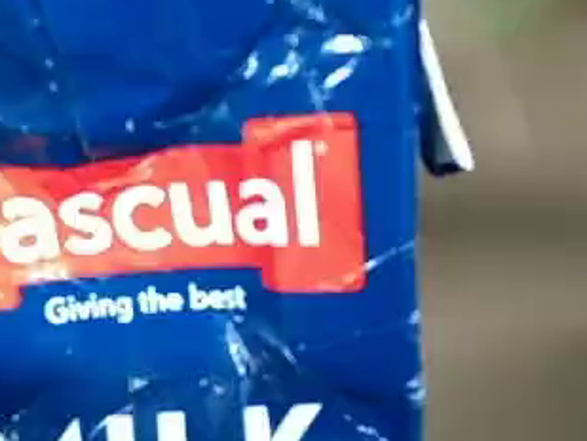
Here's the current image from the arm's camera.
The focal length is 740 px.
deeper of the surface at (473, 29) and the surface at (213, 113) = The surface at (473, 29).
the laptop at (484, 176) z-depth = Not in this picture.
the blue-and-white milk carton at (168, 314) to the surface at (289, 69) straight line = 0.03 m.
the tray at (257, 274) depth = Not in the image.
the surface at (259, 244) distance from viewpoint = 0.07 m.
